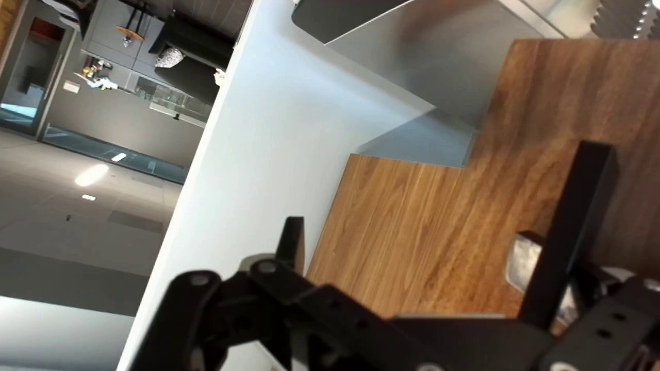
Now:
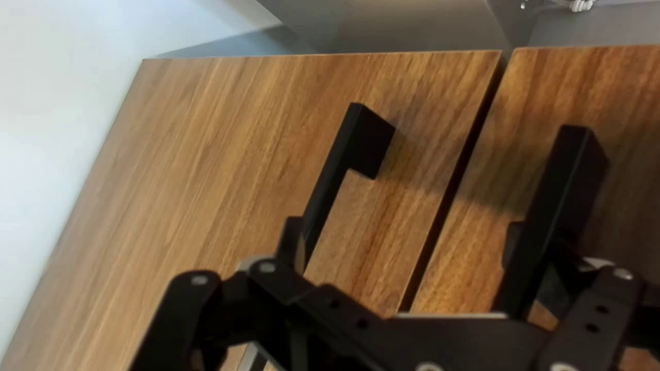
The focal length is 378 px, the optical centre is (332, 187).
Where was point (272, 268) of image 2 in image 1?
on the gripper
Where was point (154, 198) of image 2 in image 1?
[387, 258]
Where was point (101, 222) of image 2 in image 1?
[342, 272]
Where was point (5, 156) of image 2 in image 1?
[276, 228]
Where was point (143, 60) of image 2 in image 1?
[351, 154]
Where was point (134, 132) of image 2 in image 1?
[356, 209]
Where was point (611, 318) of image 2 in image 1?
on the gripper
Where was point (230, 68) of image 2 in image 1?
[434, 172]
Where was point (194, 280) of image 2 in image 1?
on the gripper
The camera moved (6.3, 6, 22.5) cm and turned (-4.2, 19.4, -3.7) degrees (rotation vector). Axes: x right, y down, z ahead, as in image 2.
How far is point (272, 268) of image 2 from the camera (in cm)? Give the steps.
In image 1: it moves with the camera, so can't triangulate
Depth by eye ≈ 11.4 cm
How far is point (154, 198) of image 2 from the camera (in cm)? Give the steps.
In image 1: (387, 258)
Lens distortion: small
Corrected for the turn = (387, 258) rotated by (4.2, -19.4, 3.7) degrees = (254, 229)
Disparity in x = 254 - 154 = 100 px
Pixels from centre = 254 - 332 = -78 px
Depth = (focal length · move right - pixels from centre · move ahead) / disparity = (378 · 6.3 - (-78) · 22.5) / 100 = (2381.4 - (-1755)) / 100 = 4136.4 / 100 = 41.4 cm
